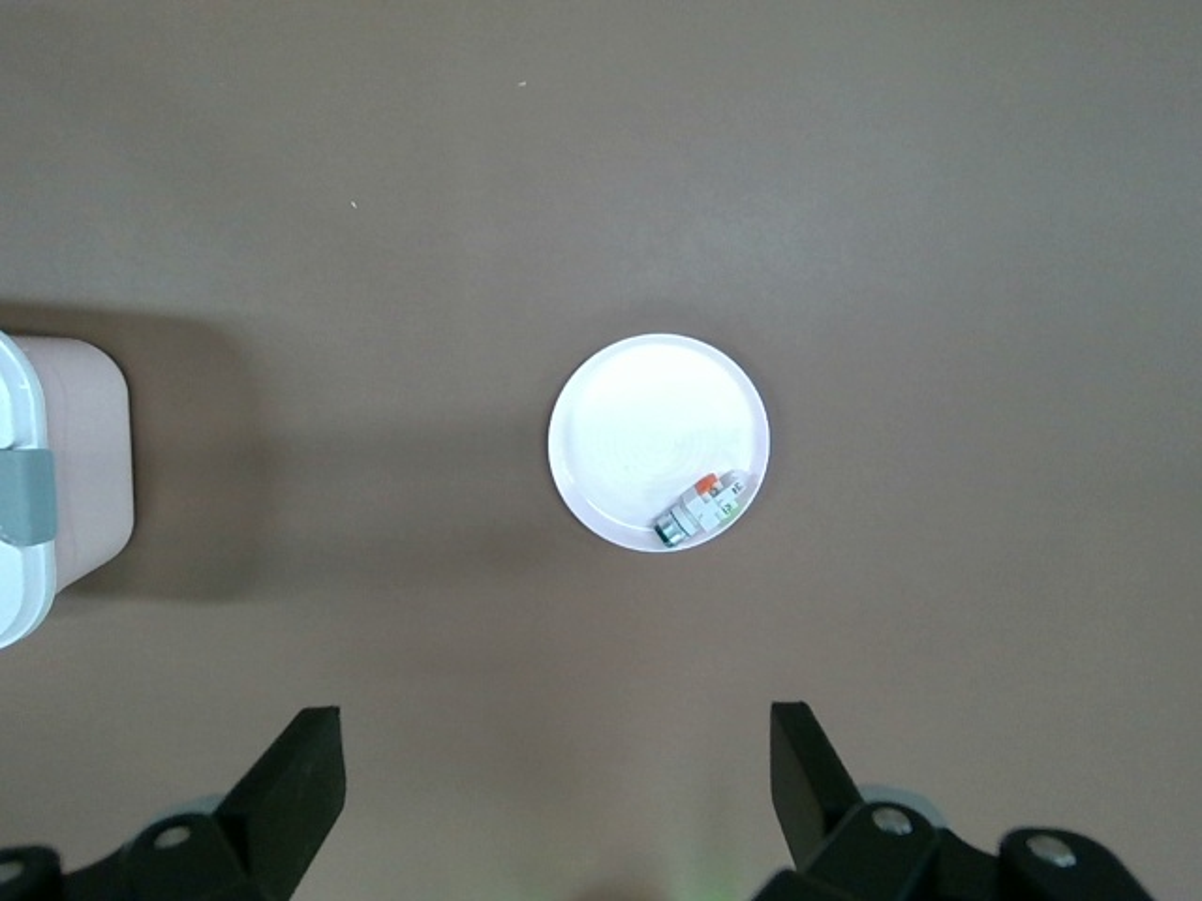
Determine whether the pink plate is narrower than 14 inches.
yes

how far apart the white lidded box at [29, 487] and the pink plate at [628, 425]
16.8 inches

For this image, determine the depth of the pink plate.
24.3 inches

